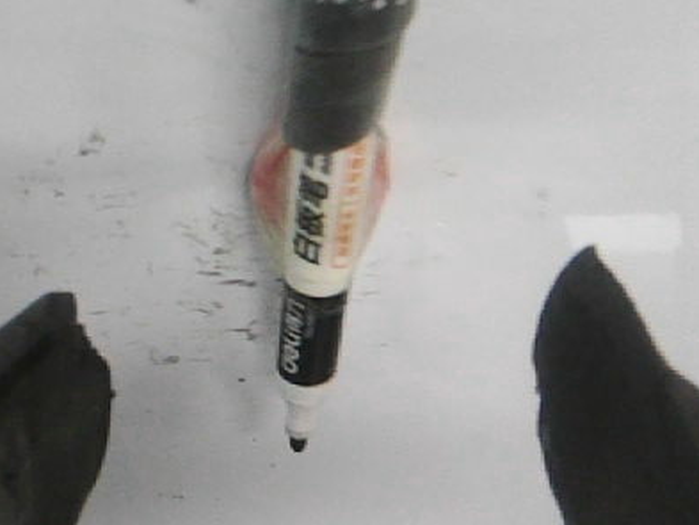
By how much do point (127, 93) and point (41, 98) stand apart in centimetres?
1.8

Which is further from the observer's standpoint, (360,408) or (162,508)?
(162,508)

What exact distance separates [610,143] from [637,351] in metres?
0.103

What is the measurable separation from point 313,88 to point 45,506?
82mm

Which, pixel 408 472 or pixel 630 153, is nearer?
pixel 630 153

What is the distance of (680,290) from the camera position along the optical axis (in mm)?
222

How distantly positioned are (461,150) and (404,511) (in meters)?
0.131

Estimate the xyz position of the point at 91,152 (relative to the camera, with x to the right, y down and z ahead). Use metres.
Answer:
(-0.056, -0.024, 0.188)

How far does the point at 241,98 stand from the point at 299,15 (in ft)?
0.125

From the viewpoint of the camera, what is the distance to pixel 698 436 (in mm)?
83

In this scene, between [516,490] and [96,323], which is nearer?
[96,323]

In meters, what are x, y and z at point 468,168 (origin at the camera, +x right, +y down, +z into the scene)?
(0.027, -0.021, 0.195)

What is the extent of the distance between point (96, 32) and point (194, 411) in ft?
0.377

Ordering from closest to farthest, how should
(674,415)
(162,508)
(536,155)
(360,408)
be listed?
(674,415), (536,155), (360,408), (162,508)

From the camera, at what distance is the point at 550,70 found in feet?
0.584

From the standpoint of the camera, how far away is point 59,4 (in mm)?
164

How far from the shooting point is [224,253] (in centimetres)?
20.9

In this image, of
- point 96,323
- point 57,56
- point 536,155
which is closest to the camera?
point 57,56

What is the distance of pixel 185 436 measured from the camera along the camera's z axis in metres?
0.251

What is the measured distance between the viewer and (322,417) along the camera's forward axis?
0.247m

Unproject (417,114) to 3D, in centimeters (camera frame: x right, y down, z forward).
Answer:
(1.5, -3.1, 18.4)

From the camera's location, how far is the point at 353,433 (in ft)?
0.827

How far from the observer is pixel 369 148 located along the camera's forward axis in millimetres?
162
